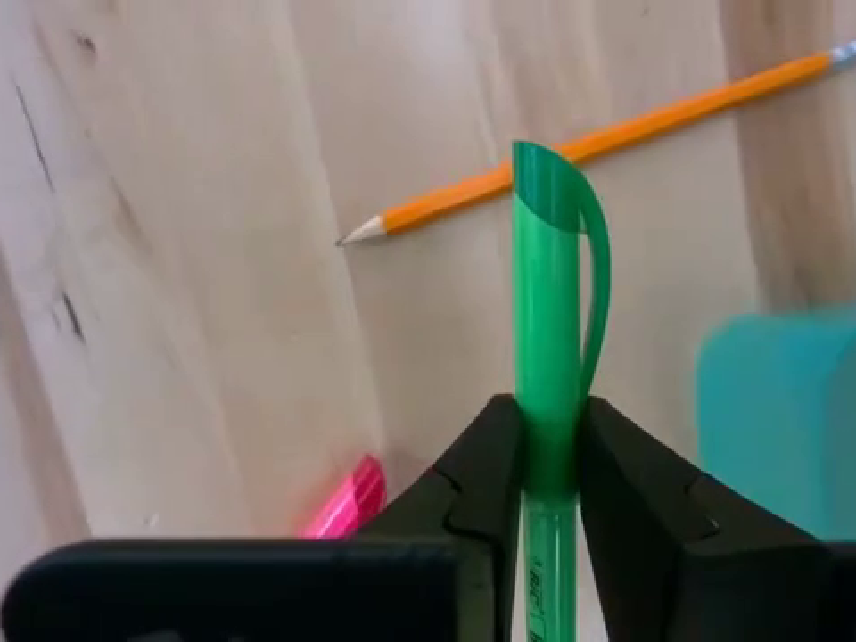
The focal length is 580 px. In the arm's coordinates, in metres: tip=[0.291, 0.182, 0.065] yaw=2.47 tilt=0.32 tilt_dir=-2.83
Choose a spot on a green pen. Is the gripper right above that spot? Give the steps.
Green pen: pixel (548, 304)
Spot straight below the gripper: (494, 365)
Offset right in the image ≈ -0.006 m (measured in the arm's xy plane; from this camera angle, the point appears right of the landing spot)
Offset up in the image ≈ 0.024 m
Image right, in the arm's axes = (cos(yaw), sin(yaw)) = (cos(2.47), sin(2.47)) = (-0.783, 0.622)
Image up, in the arm's axes = (-sin(yaw), cos(yaw)) = (-0.622, -0.783)
Move = offset right × image right + offset up × image up = -0.006 × (-0.783, 0.622) + 0.024 × (-0.622, -0.783) = (-0.010, -0.023) m
Target = tip + move = (0.291, 0.182) + (-0.010, -0.023) = (0.281, 0.159) m
Length of the move = √((-0.010)² + (-0.023)²) = 0.025 m
Lined up (within 0.02 m)? 0.025 ≥ 0.02, so no
